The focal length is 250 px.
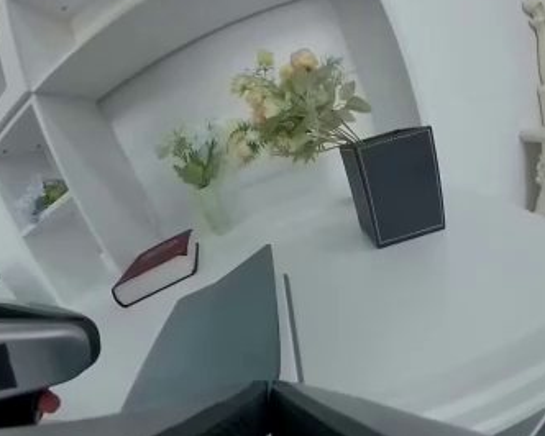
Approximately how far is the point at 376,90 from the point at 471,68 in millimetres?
245

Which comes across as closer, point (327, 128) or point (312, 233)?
point (327, 128)

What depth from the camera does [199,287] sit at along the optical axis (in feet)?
1.202

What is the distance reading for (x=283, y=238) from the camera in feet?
1.416

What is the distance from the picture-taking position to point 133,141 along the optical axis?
0.680 meters

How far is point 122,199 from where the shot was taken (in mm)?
620

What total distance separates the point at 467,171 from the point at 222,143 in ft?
1.870

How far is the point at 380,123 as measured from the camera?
600 mm

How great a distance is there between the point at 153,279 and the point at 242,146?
27.4 cm

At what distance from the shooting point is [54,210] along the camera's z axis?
1.626ft

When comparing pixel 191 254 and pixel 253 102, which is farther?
pixel 191 254

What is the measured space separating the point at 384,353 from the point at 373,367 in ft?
0.049

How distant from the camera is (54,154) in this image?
44.7cm

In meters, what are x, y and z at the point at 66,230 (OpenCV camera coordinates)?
(-0.662, 0.016, 0.669)

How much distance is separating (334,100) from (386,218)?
196mm

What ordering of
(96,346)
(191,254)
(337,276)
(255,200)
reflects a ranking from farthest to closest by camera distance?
(255,200) → (191,254) → (337,276) → (96,346)

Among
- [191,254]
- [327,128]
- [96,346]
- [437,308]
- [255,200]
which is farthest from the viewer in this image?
[255,200]

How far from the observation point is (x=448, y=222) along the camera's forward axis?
27.6cm

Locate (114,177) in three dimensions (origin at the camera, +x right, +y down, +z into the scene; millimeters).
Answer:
(-426, -121, 615)

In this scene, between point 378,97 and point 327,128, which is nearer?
point 327,128

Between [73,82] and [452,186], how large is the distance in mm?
830

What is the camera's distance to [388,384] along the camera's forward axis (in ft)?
0.414

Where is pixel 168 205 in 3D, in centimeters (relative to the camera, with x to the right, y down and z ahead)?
(-31.4, -4.3, 72.6)
